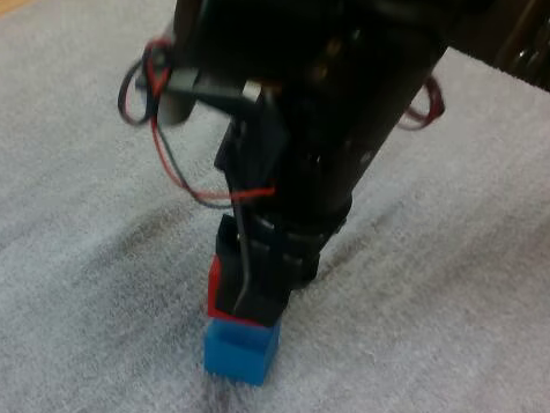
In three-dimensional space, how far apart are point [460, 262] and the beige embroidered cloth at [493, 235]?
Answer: No beige embroidered cloth in view, so I can't say.
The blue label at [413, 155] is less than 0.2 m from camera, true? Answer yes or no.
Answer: I don't see any blue label in this image.
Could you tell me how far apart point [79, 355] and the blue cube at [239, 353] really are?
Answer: 0.105 m
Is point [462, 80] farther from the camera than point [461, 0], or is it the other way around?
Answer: point [462, 80]
